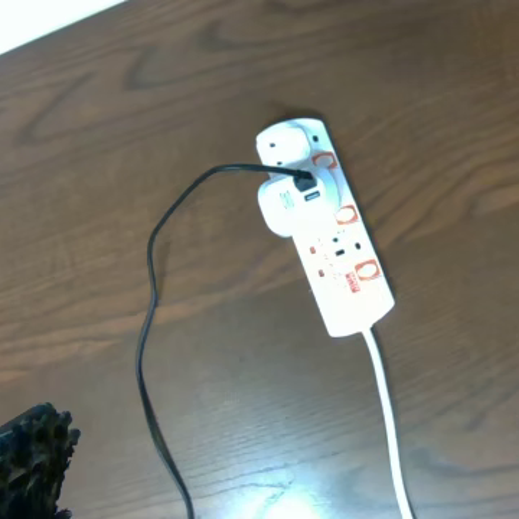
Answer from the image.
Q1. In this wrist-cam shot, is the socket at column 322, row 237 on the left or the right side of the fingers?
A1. right

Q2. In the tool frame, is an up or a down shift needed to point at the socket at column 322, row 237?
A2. down

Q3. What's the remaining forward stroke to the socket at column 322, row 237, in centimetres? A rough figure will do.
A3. 32

